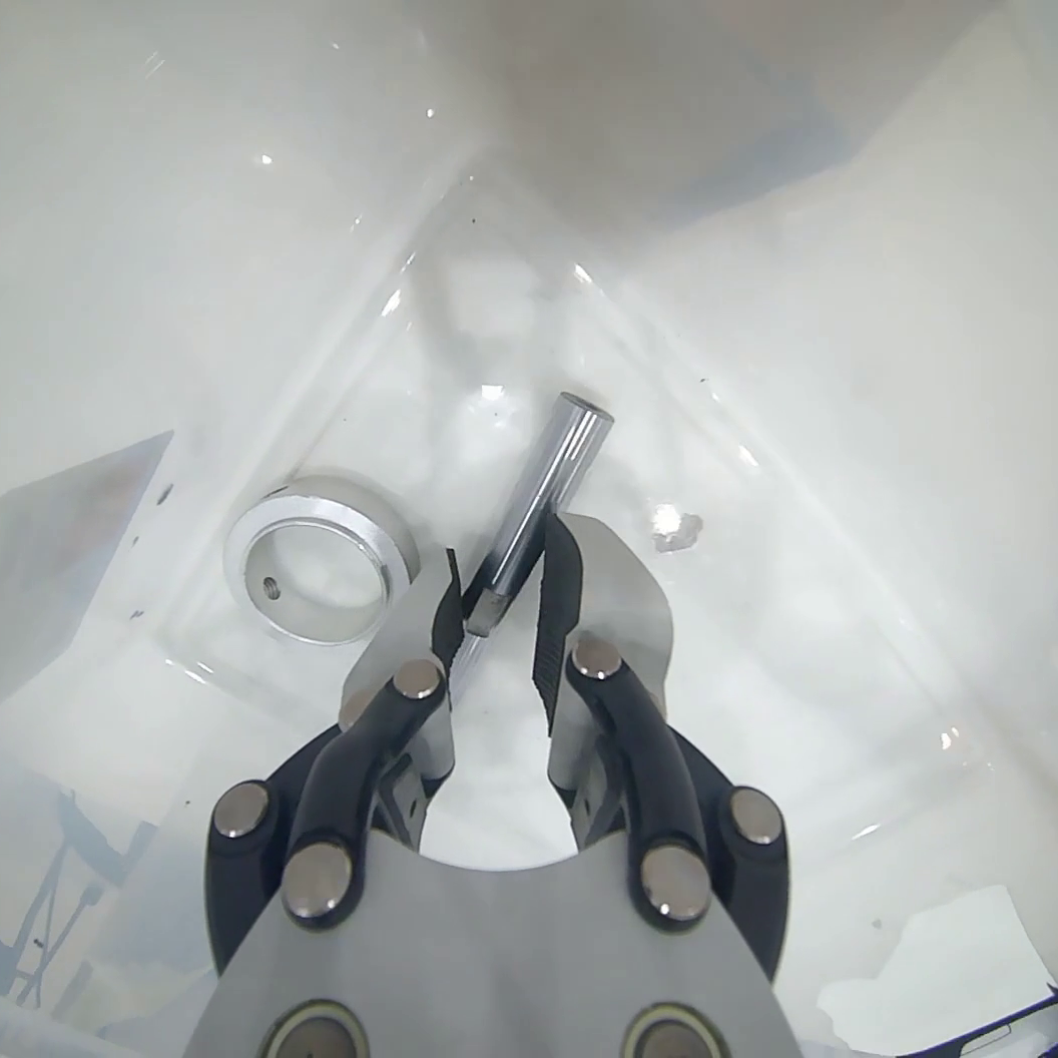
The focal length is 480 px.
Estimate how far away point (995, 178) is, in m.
0.099
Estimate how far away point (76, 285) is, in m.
0.111
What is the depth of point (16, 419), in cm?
12.4
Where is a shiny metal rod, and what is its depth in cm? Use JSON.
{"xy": [550, 473], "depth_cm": 13.0}
